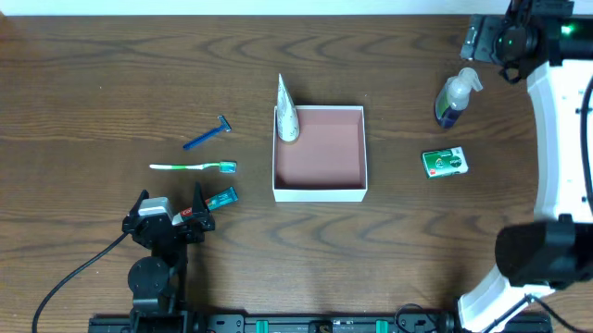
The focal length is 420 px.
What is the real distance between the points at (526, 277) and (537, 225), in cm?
8.4
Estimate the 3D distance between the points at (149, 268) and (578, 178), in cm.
53.9
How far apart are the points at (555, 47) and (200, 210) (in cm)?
54.1
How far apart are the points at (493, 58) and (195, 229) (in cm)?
54.4
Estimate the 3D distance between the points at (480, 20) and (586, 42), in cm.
21.9
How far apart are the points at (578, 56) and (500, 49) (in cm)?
15.4
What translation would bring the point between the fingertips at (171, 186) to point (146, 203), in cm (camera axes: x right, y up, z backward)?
-4.4, -3.0, 0.4
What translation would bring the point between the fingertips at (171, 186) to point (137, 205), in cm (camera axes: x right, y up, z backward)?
-4.7, -3.1, 3.8
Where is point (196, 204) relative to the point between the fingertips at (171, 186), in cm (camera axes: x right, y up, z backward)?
5.7, -2.9, 5.0
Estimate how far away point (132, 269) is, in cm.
59.5
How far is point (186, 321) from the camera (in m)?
0.64
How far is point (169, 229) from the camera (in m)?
0.69
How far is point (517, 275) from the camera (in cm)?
47.7
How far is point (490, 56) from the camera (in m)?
0.65
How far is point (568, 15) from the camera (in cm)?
51.3
